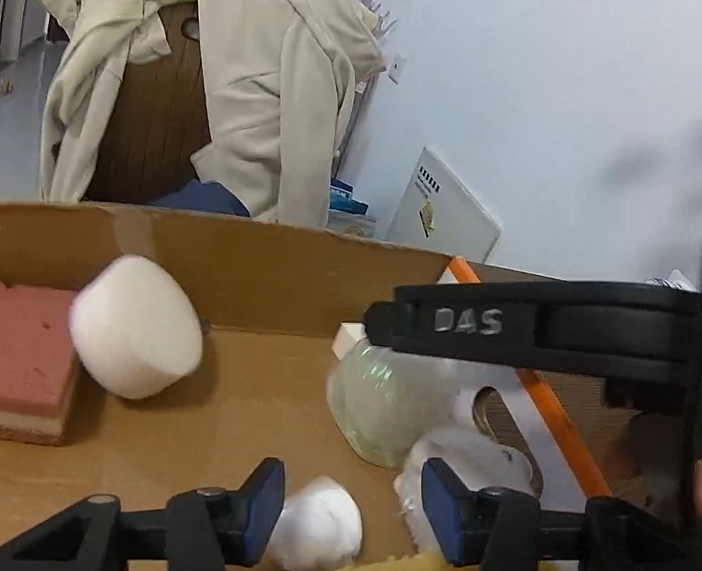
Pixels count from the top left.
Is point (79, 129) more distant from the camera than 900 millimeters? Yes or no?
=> no
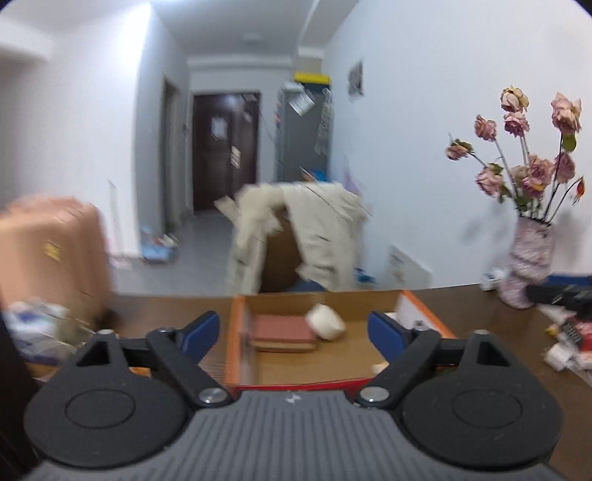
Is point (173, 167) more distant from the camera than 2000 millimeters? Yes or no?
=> yes
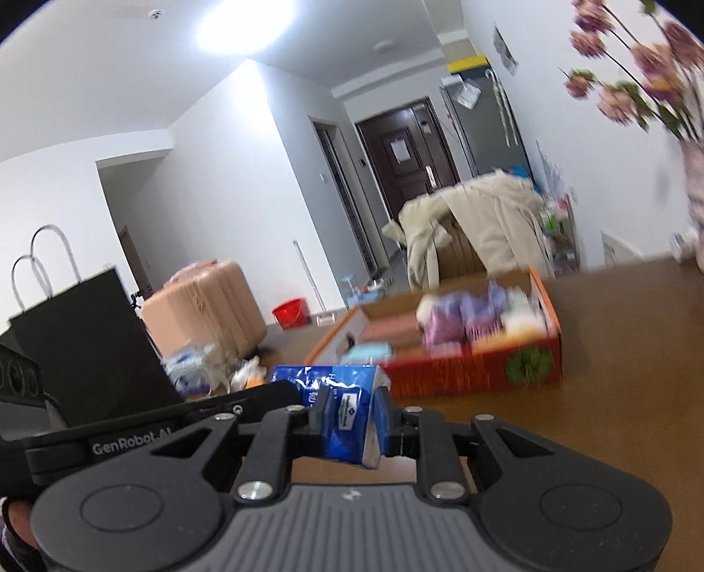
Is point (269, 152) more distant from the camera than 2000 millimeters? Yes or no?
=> yes
